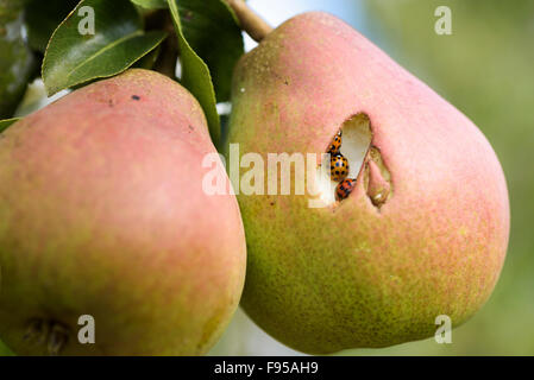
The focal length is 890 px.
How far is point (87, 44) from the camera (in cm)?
22.8
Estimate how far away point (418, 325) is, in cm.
22.0
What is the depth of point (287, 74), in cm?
23.4
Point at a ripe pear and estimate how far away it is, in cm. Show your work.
Position in the image: (389, 207)
Edges: (299, 17), (413, 340)
Size in pixels = sqrt((413 - 299)**2 + (340 - 17)**2) = 343 px
True size ~ 8.5 cm
Depth = focal length * true size / size in pixels = 890 * 8.5 / 343 = 22.1 cm
